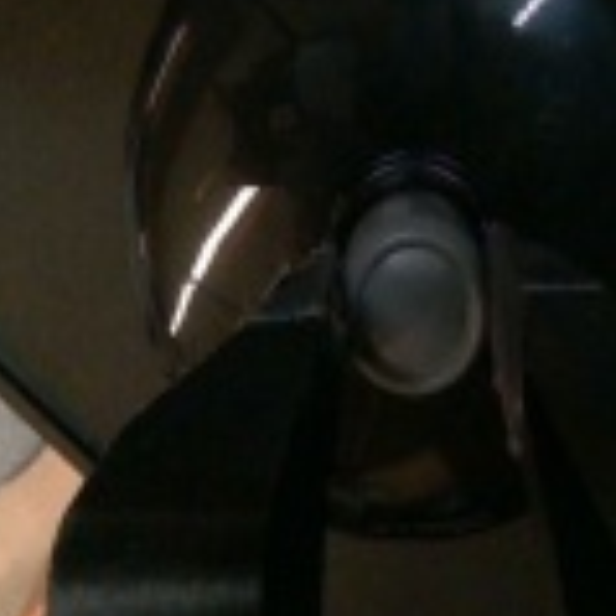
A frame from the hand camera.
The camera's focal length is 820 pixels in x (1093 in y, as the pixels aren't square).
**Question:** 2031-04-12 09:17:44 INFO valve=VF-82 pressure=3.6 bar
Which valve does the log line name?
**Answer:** VF-82

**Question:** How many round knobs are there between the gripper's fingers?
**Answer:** There is one round knob.

**Question:** For my depth test, please say which of point 220,551 and point 354,126 is the farther object.
**Answer:** Point 354,126

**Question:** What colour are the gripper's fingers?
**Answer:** Black

**Question:** How far is point 111,271 from the dark glossy round lid at pixel 333,18? No need to be exact. Don't use digits.
**Answer:** Eleven centimetres

**Question:** Check whether point 111,271 lies at a greater depth than the dark glossy round lid at pixel 333,18.
**Answer:** Yes

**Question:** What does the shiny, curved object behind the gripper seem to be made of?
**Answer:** It seems to be made of glass or shiny plastic.

**Question:** How far is point 33,28 from me, looking through this camera? No need to be exact. Don't use digits.
**Answer:** Twenty centimetres

